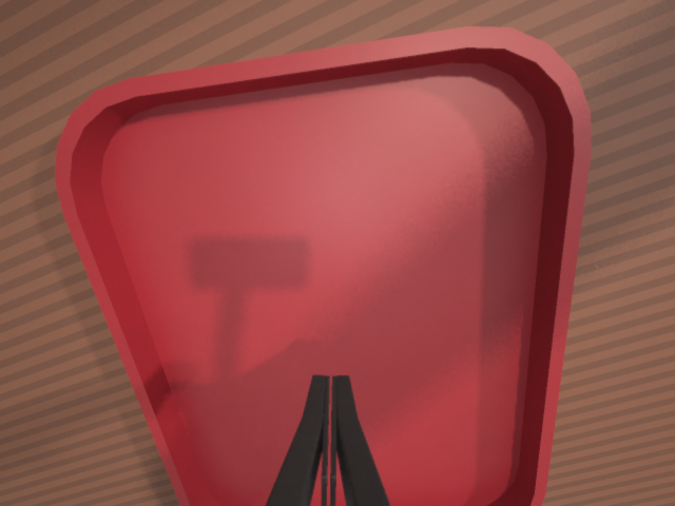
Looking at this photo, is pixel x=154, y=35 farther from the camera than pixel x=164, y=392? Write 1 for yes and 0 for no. 0
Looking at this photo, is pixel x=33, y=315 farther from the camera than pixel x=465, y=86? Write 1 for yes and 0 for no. 1
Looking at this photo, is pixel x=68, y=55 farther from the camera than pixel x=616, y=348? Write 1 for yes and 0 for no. 0
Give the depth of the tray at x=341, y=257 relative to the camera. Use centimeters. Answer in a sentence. Its depth is about 15.1 cm.
